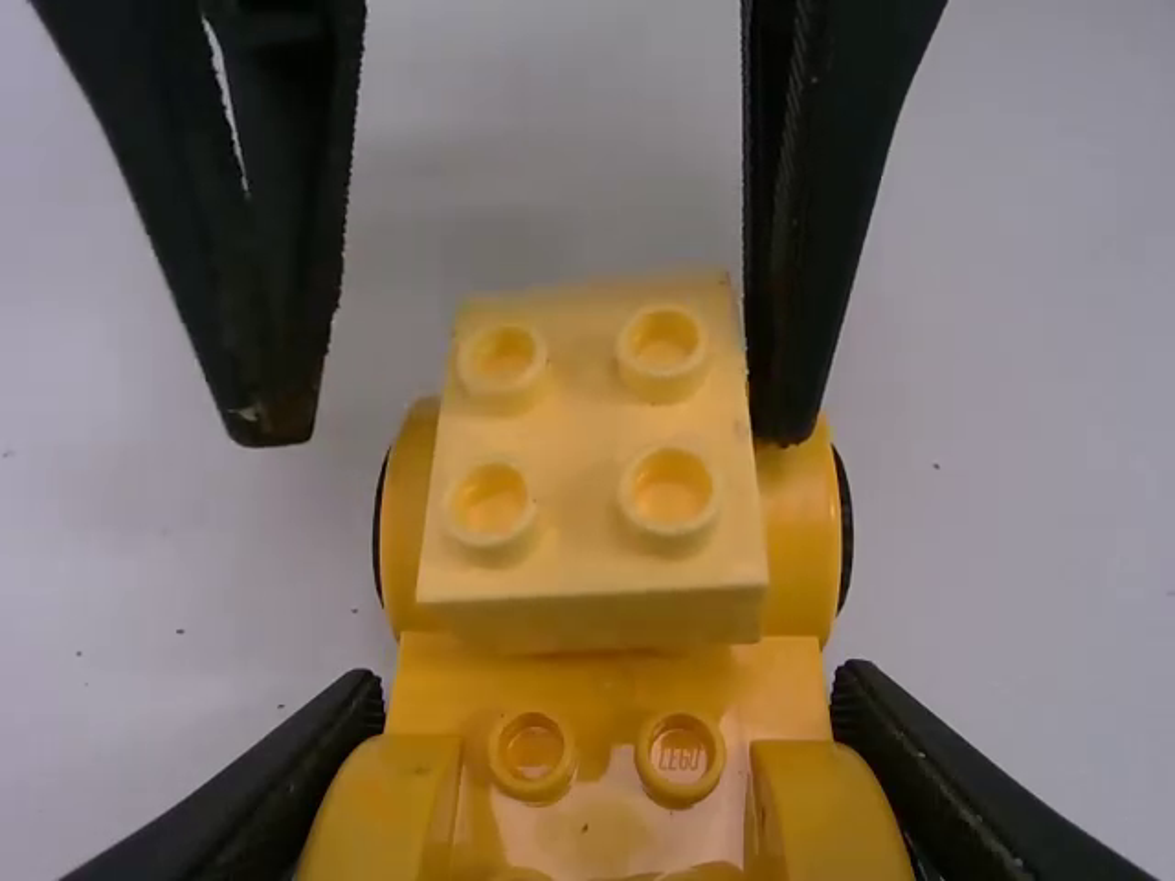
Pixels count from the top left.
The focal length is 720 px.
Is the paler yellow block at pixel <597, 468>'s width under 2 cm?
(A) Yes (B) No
(B) No
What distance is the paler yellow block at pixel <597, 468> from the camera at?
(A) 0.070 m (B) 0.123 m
(A) 0.070 m
